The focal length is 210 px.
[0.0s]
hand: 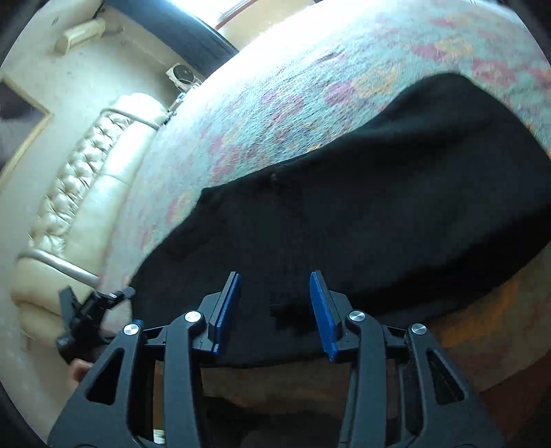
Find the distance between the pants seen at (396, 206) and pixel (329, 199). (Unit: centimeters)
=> 6.2 cm
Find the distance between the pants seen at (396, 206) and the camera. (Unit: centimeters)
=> 15.0 cm
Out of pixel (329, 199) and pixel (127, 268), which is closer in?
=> Pixel (329, 199)
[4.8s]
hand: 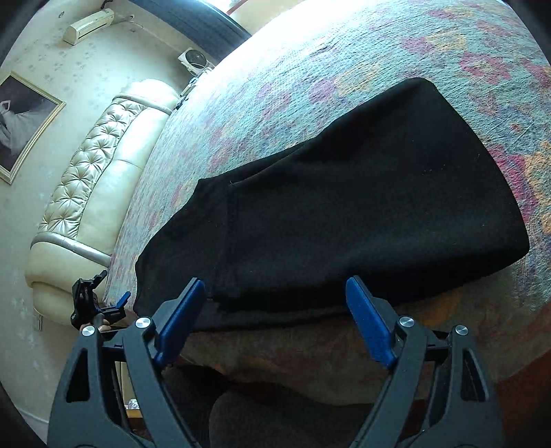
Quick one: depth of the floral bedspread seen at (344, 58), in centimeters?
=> 26.6 cm
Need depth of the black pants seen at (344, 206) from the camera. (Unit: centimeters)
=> 16.5 cm
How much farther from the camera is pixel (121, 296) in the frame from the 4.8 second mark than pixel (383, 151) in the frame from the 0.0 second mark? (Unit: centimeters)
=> 43.3 cm
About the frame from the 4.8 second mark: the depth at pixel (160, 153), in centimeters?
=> 102.3 cm
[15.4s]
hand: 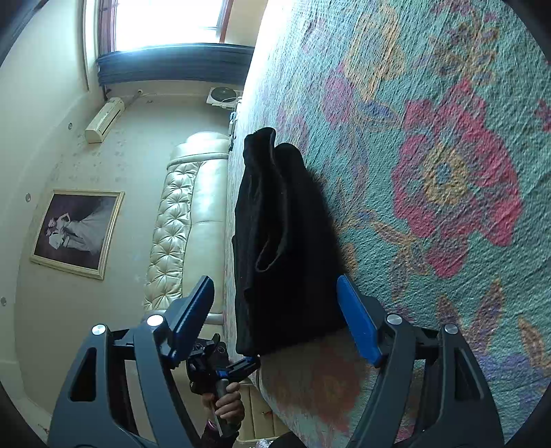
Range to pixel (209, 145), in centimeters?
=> 175.9 cm
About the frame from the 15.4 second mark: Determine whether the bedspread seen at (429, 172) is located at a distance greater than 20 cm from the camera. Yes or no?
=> No
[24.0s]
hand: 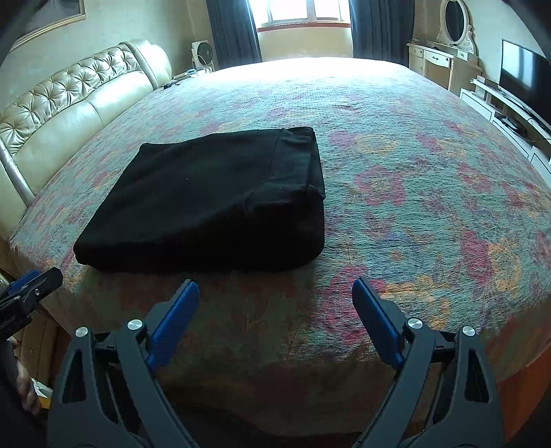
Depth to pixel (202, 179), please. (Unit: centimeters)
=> 21.4 cm
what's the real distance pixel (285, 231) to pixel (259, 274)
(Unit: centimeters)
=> 5.1 cm
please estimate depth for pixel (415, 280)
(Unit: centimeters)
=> 15.7 cm
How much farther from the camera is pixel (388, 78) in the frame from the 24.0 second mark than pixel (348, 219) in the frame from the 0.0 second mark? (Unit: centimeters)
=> 48.2 cm
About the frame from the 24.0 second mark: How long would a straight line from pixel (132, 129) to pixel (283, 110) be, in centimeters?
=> 63.4 cm
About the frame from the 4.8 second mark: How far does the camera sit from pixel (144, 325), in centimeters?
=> 6.4 cm
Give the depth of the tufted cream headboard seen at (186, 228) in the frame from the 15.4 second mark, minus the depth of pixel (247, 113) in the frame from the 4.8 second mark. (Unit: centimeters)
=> 101.3 cm
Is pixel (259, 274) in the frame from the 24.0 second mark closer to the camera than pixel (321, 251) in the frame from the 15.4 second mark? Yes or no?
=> No
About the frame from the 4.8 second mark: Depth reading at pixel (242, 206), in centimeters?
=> 24.0 cm
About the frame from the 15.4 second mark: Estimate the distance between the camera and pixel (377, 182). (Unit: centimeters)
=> 11.1 cm
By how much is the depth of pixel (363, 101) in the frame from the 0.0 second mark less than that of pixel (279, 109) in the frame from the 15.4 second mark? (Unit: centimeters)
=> 10.8 cm
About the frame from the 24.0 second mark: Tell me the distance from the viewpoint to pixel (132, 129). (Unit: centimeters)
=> 64.9 cm
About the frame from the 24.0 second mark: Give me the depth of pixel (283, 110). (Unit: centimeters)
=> 45.3 cm
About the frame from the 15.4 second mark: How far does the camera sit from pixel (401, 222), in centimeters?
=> 9.3 cm
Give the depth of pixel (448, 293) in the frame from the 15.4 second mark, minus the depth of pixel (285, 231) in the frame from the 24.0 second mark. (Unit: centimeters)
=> -10.3 cm
